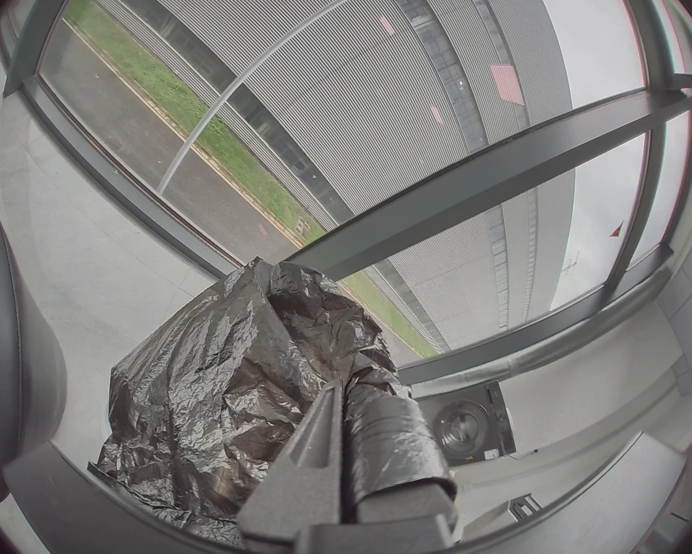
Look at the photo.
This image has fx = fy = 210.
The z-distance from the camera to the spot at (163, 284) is 22.4 inches.
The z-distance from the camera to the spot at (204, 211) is 25.3 inches.
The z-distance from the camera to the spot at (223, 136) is 18.5 inches.
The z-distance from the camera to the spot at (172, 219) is 24.5 inches.
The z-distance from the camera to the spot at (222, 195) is 23.6 inches.
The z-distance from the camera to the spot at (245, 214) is 25.9 inches.
